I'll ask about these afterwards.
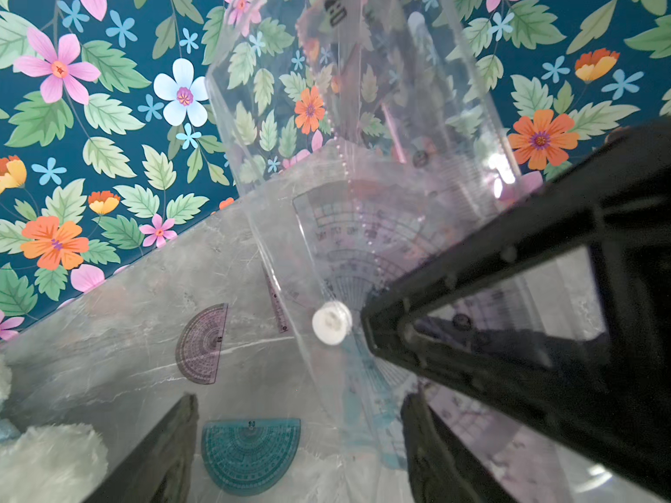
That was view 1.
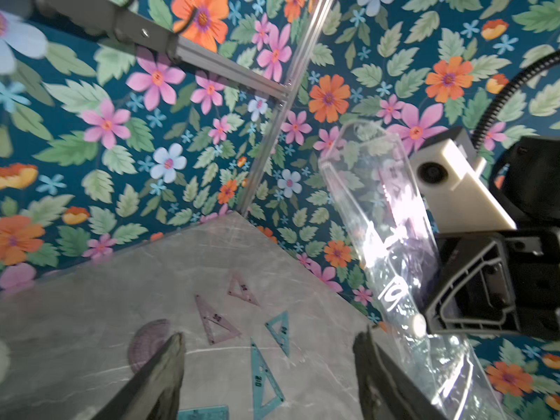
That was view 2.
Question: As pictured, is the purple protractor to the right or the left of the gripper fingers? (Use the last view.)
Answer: left

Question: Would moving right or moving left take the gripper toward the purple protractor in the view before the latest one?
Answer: left

